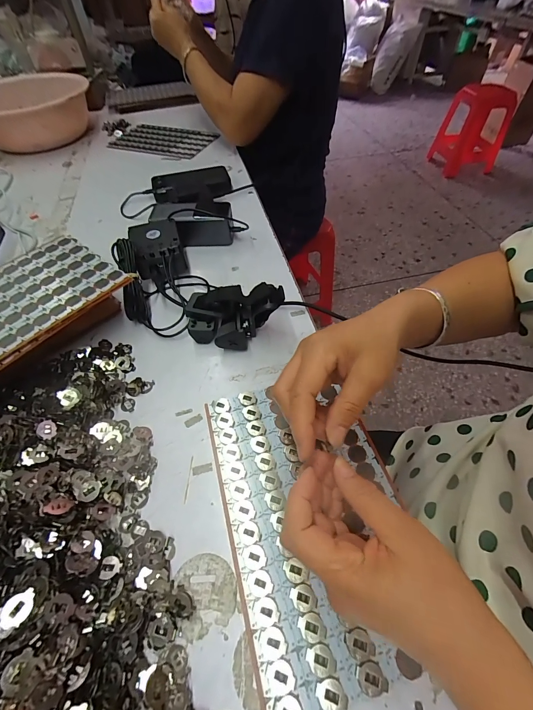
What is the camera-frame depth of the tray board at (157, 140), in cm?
83.0
